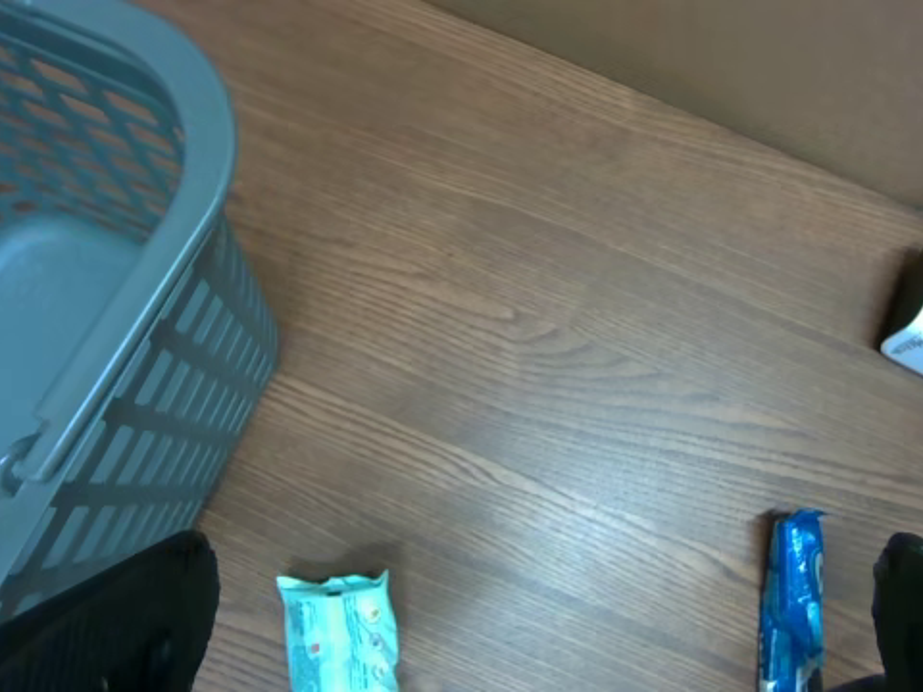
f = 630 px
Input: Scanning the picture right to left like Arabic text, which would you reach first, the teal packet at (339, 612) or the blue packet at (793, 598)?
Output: The blue packet.
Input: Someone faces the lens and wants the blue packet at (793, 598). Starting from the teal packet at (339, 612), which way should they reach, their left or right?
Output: Left.
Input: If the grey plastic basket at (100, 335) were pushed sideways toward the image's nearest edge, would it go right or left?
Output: Left.
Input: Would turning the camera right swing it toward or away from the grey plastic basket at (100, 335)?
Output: Away from.
